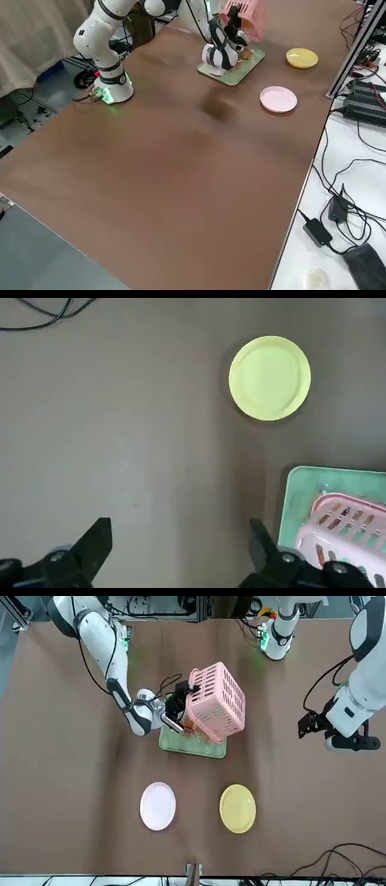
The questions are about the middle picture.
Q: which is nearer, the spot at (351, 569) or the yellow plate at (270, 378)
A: spot at (351, 569)
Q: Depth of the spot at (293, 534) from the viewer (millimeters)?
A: 587
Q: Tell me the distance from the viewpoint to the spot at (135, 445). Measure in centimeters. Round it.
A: 56
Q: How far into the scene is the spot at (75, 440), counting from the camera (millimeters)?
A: 554
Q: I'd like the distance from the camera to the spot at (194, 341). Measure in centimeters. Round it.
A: 53
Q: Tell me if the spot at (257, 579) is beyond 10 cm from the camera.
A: no
